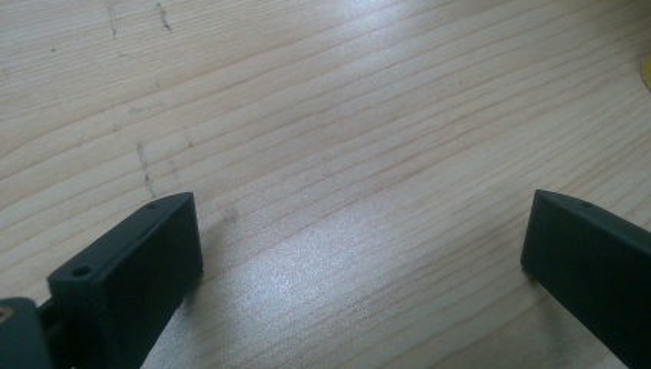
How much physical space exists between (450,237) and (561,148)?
54 mm

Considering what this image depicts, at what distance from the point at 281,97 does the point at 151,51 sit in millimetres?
60

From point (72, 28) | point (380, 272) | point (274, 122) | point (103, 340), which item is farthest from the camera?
point (72, 28)

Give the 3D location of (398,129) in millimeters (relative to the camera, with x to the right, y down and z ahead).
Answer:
(26, -19, 119)

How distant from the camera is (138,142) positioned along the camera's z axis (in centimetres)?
11.6

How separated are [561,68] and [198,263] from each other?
151mm

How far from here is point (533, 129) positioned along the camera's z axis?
4.67 inches

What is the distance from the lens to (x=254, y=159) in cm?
11.3

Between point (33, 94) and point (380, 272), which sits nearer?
point (380, 272)

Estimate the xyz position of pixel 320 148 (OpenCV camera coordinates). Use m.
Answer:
(-0.002, -0.013, 0.115)

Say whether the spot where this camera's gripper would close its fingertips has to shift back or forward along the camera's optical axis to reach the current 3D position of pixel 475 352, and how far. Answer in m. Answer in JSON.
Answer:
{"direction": "back", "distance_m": 0.026}

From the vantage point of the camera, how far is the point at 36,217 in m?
0.104

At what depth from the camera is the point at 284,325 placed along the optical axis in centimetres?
9.1

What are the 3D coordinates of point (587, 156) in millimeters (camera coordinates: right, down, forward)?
(90, -10, 114)

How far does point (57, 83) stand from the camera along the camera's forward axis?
0.128 meters

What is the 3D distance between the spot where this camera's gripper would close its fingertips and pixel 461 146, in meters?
0.043

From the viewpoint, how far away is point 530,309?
9.2cm

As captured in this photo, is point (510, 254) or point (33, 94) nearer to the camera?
point (510, 254)

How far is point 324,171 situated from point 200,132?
47 mm

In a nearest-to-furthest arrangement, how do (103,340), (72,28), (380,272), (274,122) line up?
(103,340) → (380,272) → (274,122) → (72,28)

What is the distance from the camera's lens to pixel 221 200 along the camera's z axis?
107mm

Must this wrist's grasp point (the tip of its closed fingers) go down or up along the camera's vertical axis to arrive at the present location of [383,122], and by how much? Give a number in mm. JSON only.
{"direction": "up", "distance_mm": 30}

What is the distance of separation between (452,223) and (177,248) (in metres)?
0.078

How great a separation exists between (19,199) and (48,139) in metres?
0.023

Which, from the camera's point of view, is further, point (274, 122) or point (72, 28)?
point (72, 28)

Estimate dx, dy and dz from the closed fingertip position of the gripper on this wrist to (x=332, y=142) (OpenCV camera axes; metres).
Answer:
(-0.007, -0.022, 0.003)

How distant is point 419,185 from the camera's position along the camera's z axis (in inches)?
4.29
